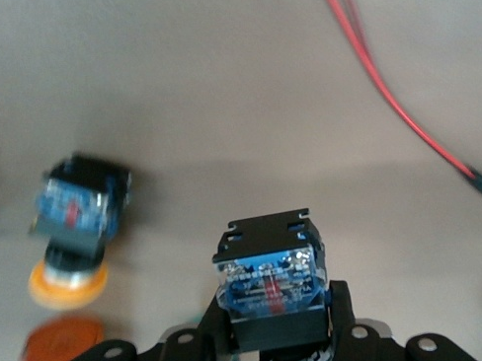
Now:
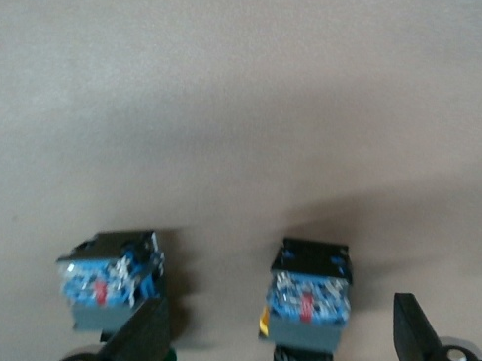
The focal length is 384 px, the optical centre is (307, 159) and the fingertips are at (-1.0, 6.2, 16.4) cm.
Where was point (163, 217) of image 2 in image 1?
out of view
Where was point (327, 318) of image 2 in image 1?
[88, 223]
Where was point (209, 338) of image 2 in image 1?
[0, 225]
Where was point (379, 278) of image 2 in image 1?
[155, 201]
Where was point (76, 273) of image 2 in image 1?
out of view
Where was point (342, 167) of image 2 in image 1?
[129, 102]
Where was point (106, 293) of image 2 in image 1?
out of view
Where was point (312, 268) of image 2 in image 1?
[83, 180]
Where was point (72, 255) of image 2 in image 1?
out of view
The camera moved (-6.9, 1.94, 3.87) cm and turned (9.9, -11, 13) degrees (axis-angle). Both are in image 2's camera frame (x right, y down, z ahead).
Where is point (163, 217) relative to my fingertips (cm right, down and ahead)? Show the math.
In image 1: out of view, so can't triangulate
Depth by eye ≈ 19.1 cm
Right of the camera = (x - centre x) * depth / focal length = (163 - 307) * 19.1 / 384 = -7.2 cm
Down from the camera = (y - centre y) * depth / focal length = (217 - 159) * 19.1 / 384 = 2.9 cm
From the fingertips = (right, down, depth) - fingertips = (-7.2, 2.9, 19.1) - (-1.0, 6.2, 16.4) = (-6.2, -3.3, 2.7) cm
Between the fingers? no
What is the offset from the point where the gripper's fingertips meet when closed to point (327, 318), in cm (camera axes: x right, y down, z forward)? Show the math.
In image 1: (88, 223)
Lens distortion: small
Without the rotation = (88, 223) rotated by (-9.9, 11, -13) degrees = (194, 324)
Shift in x = 194 - 327 = -133 px
Pixels from centre = 194 - 307 = -113 px
Depth = (focal length * move right - pixels from centre * move ahead) / shift = (384 * (-6.9) - (-113) * 3.87) / (-133) = (-2649.6 - (-437.31)) / (-133) = -2212.29 / (-133) = 16.6 cm
Right of the camera = (x - centre x) * depth / focal length = (327 - 307) * 16.6 / 384 = 0.9 cm
Down from the camera = (y - centre y) * depth / focal length = (318 - 159) * 16.6 / 384 = 6.9 cm
From the fingertips = (right, down, depth) - fingertips = (0.9, 6.9, 16.6) - (-1.0, 6.2, 16.4) = (1.9, 0.7, 0.2) cm
Between the fingers? yes
